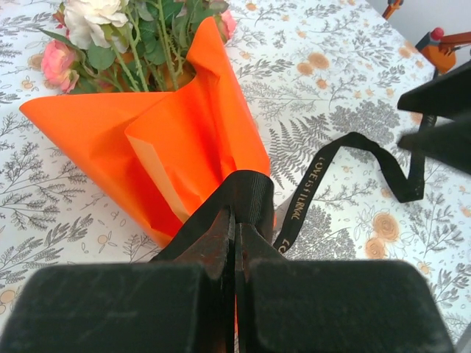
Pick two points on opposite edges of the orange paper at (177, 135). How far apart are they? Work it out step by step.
Real size ~ 17.3 cm
Opposite edges: (89, 177), (246, 104)
Size in the image = sqrt((246 - 89)**2 + (177 - 104)**2) = 173 px
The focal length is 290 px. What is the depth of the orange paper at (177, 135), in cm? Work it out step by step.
Distance from the camera = focal length * real size / size in the image = 290 * 17.3 / 173 = 29.0 cm
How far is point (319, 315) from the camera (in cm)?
3.0
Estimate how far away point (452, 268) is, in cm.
38.5
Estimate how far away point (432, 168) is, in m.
0.46
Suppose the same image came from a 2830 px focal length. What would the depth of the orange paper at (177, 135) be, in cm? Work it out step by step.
Distance from the camera = focal length * real size / size in the image = 2830 * 17.3 / 173 = 283.0 cm
